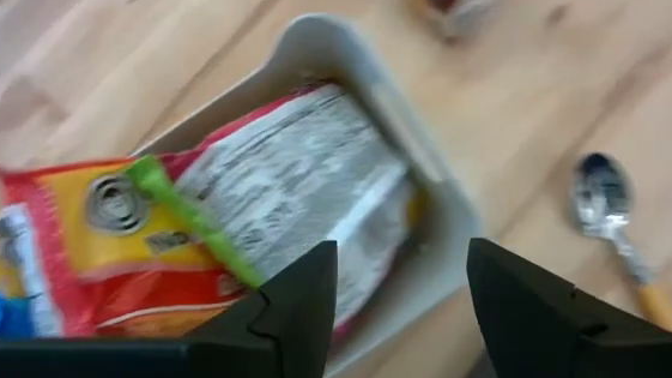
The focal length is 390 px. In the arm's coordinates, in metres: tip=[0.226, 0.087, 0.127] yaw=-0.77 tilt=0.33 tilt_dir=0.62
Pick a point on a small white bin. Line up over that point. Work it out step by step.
Small white bin: pixel (443, 196)
Spot straight below the gripper: (382, 226)
Error right in the image ≈ 0.031 m
Error up in the image ≈ 0.013 m
Image right, in the arm's axes = (cos(yaw), sin(yaw)) = (cos(-0.77), sin(-0.77)) = (0.718, -0.696)
Image up, in the arm's axes = (-sin(yaw), cos(yaw)) = (0.696, 0.718)
Move = error right × image right + error up × image up = 0.031 × (0.718, -0.696) + 0.013 × (0.696, 0.718) = (0.031, -0.012) m
Target = tip + move = (0.226, 0.087) + (0.031, -0.012) = (0.257, 0.075) m
Length of the move = √(0.031² + (-0.012)²) = 0.033 m
Lined up before moving (within 0.02 m)? 0.033 ≥ 0.02, so no
